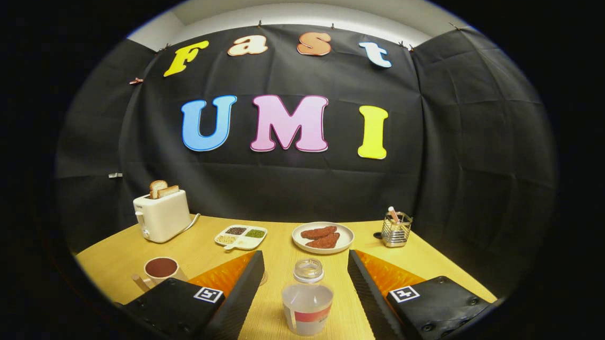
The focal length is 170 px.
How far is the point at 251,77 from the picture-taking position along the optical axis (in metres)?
0.724

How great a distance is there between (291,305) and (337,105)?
824 mm

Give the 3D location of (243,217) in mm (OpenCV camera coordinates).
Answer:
(-276, 247, 744)

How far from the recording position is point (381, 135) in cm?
76.9

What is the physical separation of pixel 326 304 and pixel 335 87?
891mm

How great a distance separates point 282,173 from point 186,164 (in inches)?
19.11

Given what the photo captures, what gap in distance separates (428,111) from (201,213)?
4.542 feet

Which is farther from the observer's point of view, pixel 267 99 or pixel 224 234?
pixel 267 99

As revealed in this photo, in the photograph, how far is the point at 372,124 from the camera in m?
0.765

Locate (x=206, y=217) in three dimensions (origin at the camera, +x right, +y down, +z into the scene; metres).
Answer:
(-0.435, 0.233, 0.672)

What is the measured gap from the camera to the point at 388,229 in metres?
0.439

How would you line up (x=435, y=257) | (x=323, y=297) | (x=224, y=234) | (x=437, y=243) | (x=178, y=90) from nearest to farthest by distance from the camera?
(x=323, y=297) → (x=435, y=257) → (x=224, y=234) → (x=437, y=243) → (x=178, y=90)

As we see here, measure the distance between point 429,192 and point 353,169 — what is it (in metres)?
0.464

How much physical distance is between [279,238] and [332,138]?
52.1cm

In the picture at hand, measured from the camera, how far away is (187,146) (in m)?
0.717

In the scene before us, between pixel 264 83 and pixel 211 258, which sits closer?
pixel 211 258

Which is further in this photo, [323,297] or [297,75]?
[297,75]

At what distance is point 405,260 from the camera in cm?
34.3

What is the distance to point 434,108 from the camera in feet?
2.334

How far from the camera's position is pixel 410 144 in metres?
0.782

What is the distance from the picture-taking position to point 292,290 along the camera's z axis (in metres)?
0.146

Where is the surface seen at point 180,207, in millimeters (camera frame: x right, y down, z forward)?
(-441, 146, 500)

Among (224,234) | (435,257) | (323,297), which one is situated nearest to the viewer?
(323,297)
